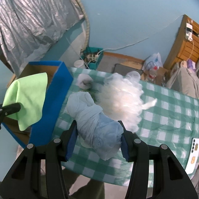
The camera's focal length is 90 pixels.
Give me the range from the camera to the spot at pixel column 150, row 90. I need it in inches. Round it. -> 13
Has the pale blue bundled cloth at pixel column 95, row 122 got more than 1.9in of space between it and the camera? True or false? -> true
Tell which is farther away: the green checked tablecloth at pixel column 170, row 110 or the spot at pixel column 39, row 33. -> spot at pixel column 39, row 33
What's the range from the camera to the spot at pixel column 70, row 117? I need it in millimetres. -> 312
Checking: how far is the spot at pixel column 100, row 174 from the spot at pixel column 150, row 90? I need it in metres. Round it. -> 0.34
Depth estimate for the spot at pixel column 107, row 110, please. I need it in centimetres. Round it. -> 22
